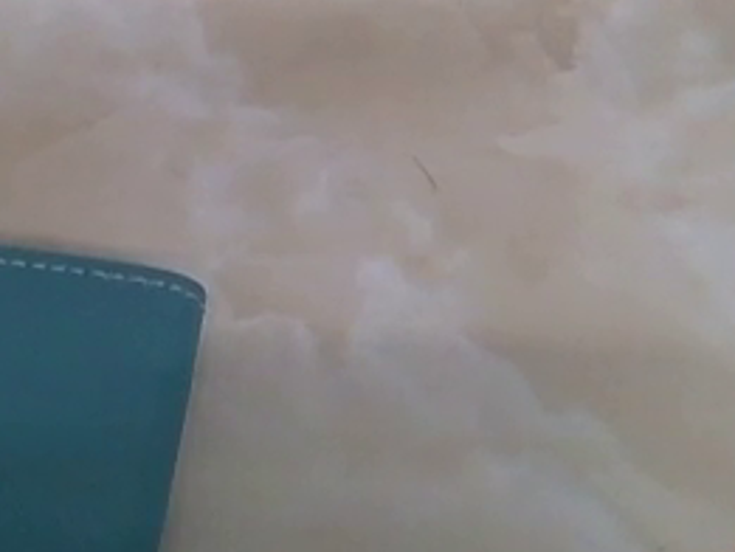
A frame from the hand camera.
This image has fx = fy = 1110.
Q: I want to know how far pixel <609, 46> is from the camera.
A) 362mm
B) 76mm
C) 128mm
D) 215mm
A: D
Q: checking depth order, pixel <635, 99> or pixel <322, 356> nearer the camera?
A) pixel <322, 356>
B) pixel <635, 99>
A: A
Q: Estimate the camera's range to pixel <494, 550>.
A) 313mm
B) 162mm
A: B
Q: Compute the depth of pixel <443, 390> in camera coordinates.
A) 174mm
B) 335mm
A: A
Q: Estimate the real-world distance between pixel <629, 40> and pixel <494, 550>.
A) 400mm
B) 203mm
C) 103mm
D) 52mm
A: C
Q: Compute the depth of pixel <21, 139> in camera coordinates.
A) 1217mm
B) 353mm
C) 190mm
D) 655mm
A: C
